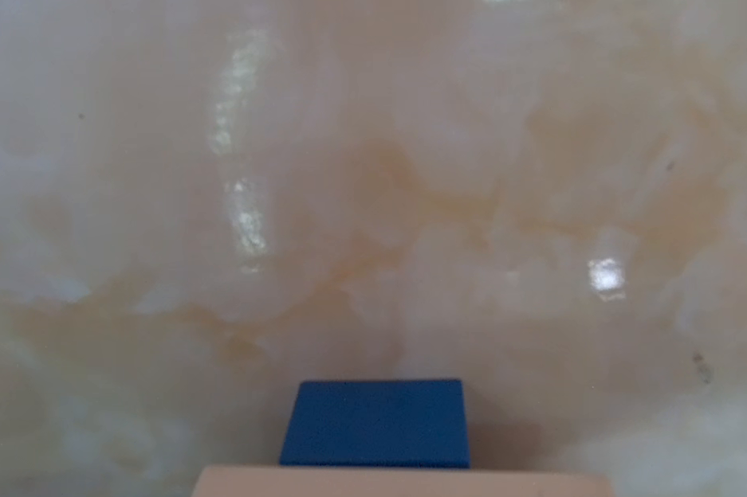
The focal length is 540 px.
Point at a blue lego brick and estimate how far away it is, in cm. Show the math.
Position in the image: (376, 421)
Opposite edges: (289, 420), (466, 424)
Size in pixels = √((466 - 289)² + (424 - 420)²) = 177 px
Physical size ≈ 3.1 cm
Distance = focal length · physical size / size in pixels = 540 · 3.1 / 177 = 9.5 cm
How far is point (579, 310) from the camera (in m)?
0.097
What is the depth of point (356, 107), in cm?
8.4
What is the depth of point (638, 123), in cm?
8.4
